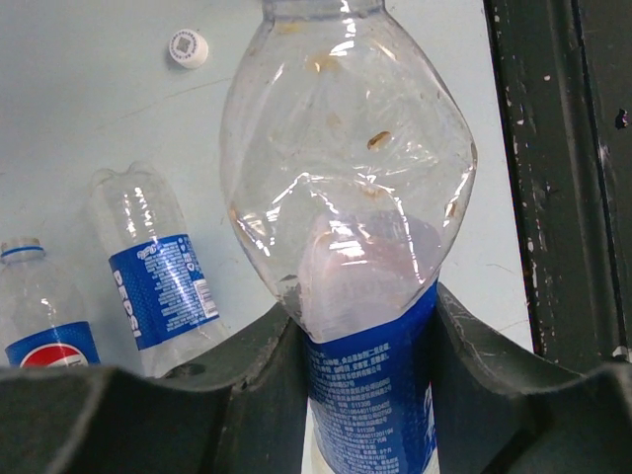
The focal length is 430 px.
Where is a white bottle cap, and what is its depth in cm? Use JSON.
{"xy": [187, 46], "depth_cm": 35.8}
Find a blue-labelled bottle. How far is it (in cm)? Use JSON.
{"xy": [350, 150], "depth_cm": 8.7}
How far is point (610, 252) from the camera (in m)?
0.32
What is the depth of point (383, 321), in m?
0.10
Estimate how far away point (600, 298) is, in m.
0.32
